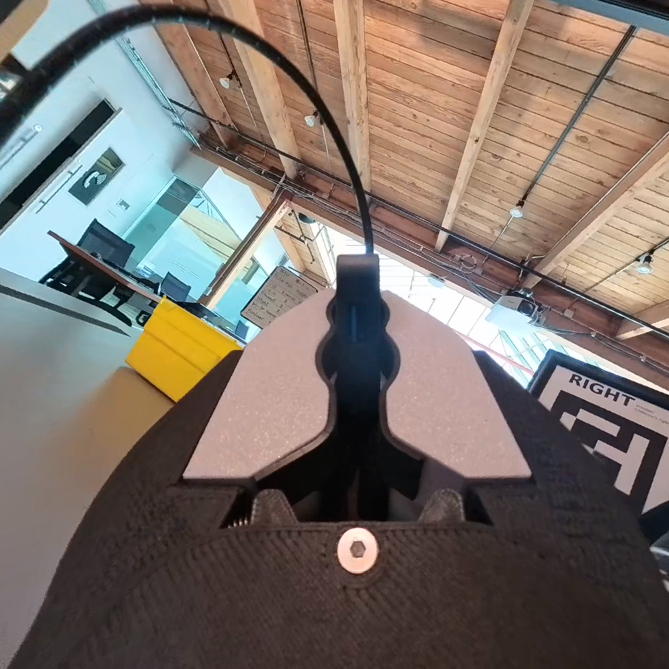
Looking at the yellow bin at pixel column 176, row 347 and the point at column 549, row 42, what sits nearer the lens is the yellow bin at pixel column 176, row 347.
Looking at the grey table at pixel column 23, row 395 and the black switch at pixel column 357, row 273, what sits nearer the lens is the black switch.
Looking at the point at column 355, row 389 and the point at column 657, row 141, what sits nearer the lens is the point at column 355, row 389.
Looking at the point at column 37, row 27 and the point at column 269, row 434, what sits nearer the lens is the point at column 269, row 434.
The camera's distance to the point at column 16, row 138 comes out to 3.82 m.
